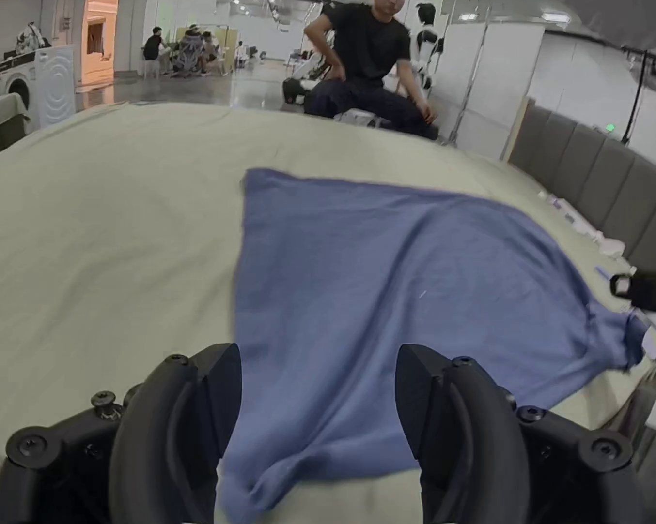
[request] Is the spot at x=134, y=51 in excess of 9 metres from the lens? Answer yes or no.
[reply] no
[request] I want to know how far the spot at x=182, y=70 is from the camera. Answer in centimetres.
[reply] 442.7 centimetres
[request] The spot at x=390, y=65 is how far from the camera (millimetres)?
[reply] 1248 millimetres
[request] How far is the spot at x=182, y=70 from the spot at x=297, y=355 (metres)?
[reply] 6.727 metres
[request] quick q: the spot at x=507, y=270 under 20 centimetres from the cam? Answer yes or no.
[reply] no
